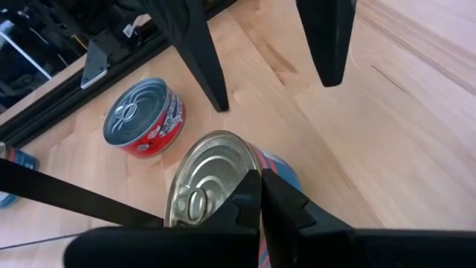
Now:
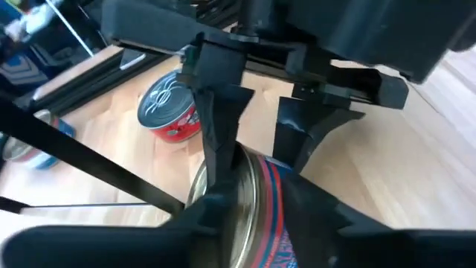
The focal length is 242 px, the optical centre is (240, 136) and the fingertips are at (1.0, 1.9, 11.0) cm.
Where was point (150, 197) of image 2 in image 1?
[125, 219]
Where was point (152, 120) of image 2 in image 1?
[120, 137]
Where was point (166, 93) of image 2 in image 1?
[133, 107]
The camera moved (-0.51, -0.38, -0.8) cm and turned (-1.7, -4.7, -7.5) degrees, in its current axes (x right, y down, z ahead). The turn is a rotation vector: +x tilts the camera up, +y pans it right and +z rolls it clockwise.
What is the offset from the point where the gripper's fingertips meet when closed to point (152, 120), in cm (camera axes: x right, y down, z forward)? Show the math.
Match in image 1: (120, 137)
Lens distortion: small
Without the rotation = (120, 137) rotated by (1.7, 4.7, 7.5) degrees = (145, 116)
Parallax in x = 145 - 152 = -7 px, too small to triangulate
Estimated depth ≈ 25.1 cm
Right of the camera = (x - centre x) · depth / focal length = (152 - 240) · 25.1 / 242 = -9.1 cm
Down from the camera = (y - centre y) · depth / focal length = (120 - 136) · 25.1 / 242 = -1.7 cm
From the fingertips = (right, down, depth) - fingertips = (-9.1, -1.7, 25.1) - (1.0, 1.9, 11.0) = (-10.1, -3.6, 14.1) cm
Between the fingers? no
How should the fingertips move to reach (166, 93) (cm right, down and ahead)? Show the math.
Match in image 1: (133, 107)
Lens distortion: small
Without the rotation = (133, 107) rotated by (1.7, 4.7, 7.5) degrees = (160, 89)
Parallax in x = 160 - 166 = -6 px, too small to triangulate
Estimated depth ≈ 27.1 cm
Right of the camera = (x - centre x) · depth / focal length = (166 - 240) · 27.1 / 242 = -8.3 cm
Down from the camera = (y - centre y) · depth / focal length = (93 - 136) · 27.1 / 242 = -4.8 cm
From the fingertips = (right, down, depth) - fingertips = (-8.3, -4.8, 27.1) - (1.0, 1.9, 11.0) = (-9.3, -6.7, 16.1) cm
Between the fingers? no
